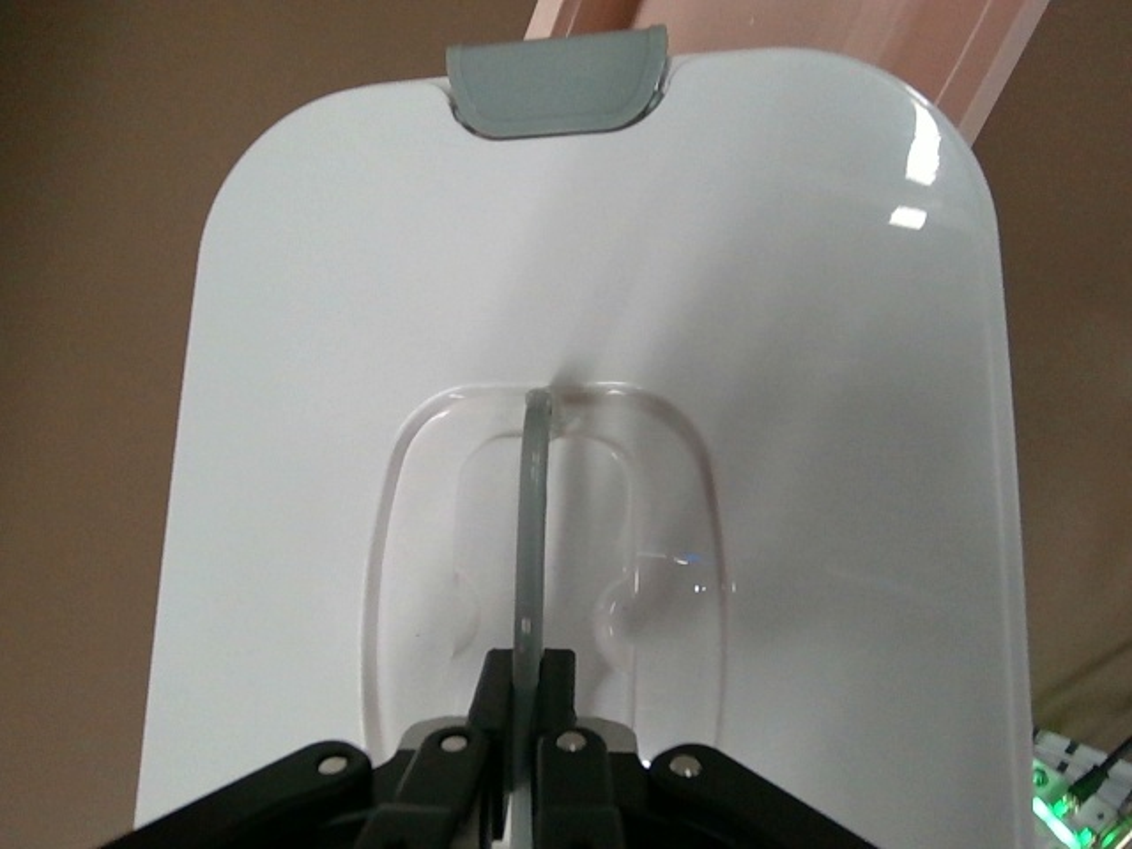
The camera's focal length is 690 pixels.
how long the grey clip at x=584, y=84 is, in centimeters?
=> ~5.9 centimeters.
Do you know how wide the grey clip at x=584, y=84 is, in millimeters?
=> ~25 millimeters.
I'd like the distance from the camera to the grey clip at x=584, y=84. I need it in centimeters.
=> ~18.8 centimeters.
